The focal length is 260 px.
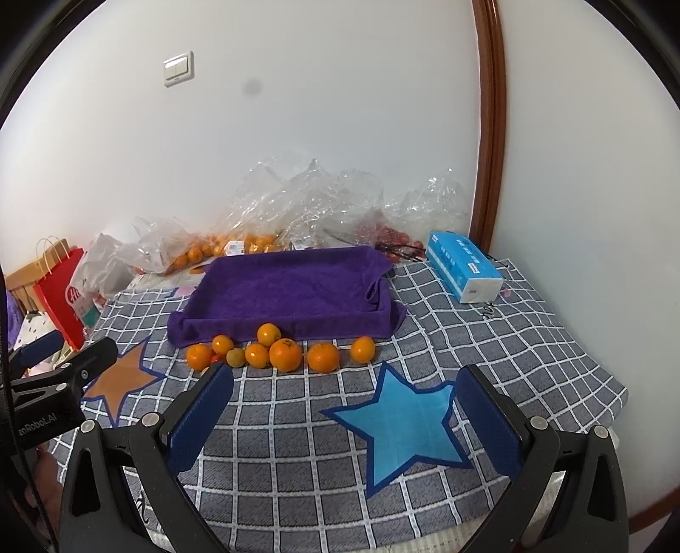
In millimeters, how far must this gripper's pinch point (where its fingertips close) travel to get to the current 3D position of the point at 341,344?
237

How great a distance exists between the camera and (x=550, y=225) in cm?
42.2

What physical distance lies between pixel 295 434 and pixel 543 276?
0.573m

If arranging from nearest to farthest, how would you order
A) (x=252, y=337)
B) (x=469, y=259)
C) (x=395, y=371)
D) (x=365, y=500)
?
(x=365, y=500), (x=395, y=371), (x=252, y=337), (x=469, y=259)

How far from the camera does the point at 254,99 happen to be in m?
0.470

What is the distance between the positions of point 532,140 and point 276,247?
0.646 meters

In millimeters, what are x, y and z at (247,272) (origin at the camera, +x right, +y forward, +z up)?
(-200, 514, 35)

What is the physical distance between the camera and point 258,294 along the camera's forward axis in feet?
1.514

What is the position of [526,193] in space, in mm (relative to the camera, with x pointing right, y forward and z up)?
(428, 479, 227)

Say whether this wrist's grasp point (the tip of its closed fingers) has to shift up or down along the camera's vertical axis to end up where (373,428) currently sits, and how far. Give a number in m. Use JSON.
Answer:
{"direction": "down", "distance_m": 0.113}

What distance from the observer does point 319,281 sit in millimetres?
486

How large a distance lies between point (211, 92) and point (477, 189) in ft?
2.449

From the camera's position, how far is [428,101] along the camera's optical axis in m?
0.503

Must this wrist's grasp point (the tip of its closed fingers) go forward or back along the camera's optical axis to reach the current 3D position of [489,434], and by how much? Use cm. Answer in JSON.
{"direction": "back", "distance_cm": 5.6}

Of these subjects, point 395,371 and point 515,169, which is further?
point 515,169

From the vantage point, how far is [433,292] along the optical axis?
0.434 meters

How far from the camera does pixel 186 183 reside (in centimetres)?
56.0

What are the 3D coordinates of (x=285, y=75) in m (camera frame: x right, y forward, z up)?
(-0.137, 0.444, 0.496)

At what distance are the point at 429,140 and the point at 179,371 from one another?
71.8 centimetres

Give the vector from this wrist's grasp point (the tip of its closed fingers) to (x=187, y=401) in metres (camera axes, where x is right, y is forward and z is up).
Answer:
(-0.057, -0.055, -0.003)

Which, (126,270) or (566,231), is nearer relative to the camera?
(566,231)

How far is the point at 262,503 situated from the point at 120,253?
1.670ft

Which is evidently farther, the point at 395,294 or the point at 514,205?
the point at 514,205

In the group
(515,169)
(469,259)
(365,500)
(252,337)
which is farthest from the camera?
(515,169)

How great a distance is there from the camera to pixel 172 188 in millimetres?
560

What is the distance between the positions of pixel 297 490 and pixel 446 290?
0.383 metres

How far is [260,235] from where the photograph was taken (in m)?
0.582
